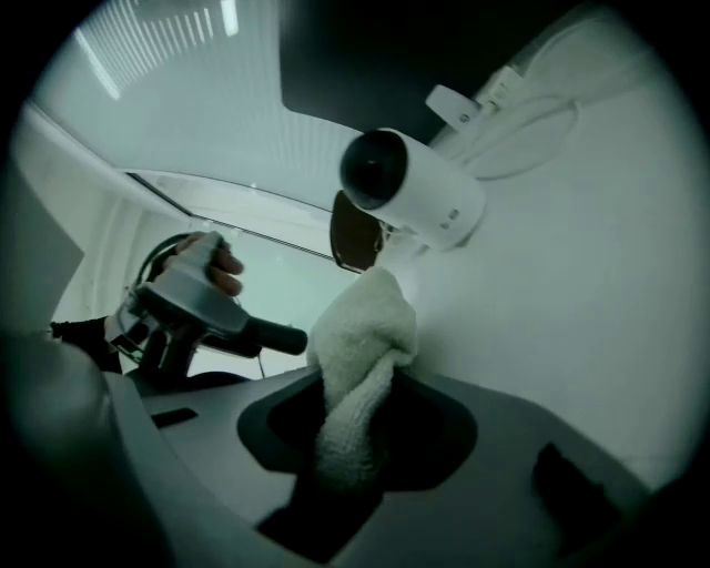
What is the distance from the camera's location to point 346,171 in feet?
0.38

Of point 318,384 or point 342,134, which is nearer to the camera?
point 318,384

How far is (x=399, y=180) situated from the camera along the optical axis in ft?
0.33

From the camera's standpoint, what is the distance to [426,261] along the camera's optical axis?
0.16 metres

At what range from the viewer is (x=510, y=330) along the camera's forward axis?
2.59 inches

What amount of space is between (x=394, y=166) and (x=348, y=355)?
0.12 meters

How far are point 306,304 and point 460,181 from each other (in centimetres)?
140.8

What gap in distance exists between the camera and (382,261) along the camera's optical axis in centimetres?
30.3

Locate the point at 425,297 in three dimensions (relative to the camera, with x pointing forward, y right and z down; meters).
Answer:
(0.147, 0.063, 0.012)

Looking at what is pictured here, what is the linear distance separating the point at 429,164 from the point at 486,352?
4.79 inches

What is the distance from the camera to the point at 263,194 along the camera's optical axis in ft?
1.77

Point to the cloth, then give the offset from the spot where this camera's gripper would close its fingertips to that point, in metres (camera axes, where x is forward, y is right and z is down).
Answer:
(361, 334), offset (-0.015, 0.009, -0.025)

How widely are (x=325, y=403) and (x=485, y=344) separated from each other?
0.10 m

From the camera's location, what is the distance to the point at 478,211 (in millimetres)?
102

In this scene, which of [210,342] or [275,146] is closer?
[210,342]

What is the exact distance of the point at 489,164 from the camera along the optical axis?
0.10m

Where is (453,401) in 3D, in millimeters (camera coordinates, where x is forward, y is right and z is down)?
(53, 38, 46)

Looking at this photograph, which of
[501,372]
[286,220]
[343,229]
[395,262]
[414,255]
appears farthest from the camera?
[286,220]
